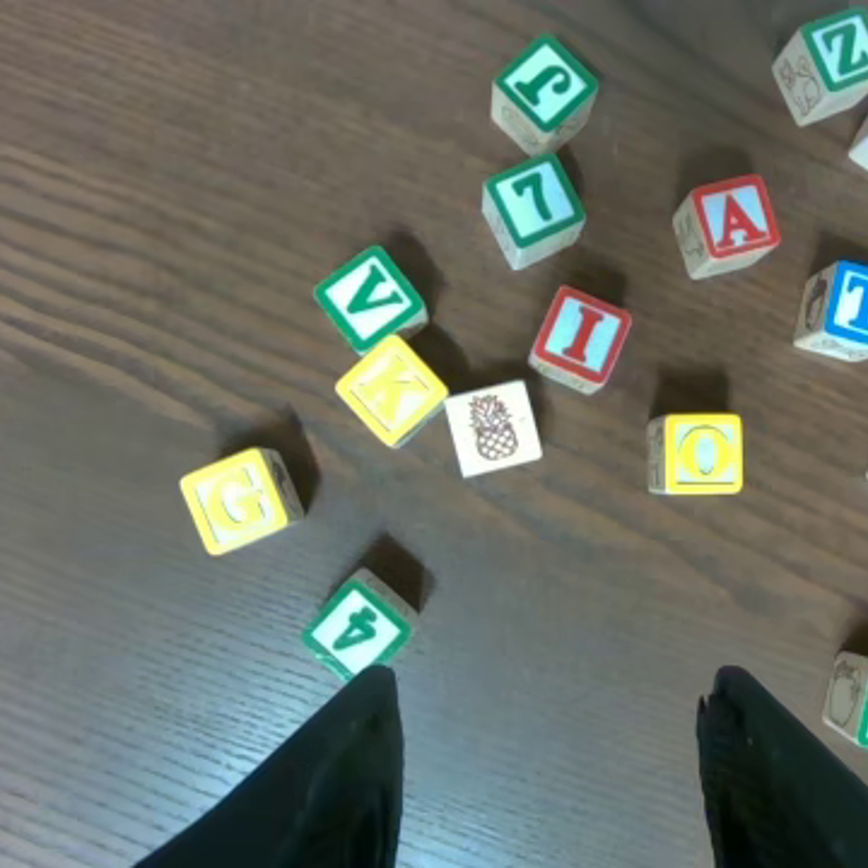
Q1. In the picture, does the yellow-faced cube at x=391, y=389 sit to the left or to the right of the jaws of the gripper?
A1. left

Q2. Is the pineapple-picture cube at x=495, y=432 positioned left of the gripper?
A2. yes

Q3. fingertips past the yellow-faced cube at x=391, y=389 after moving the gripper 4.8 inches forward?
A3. no

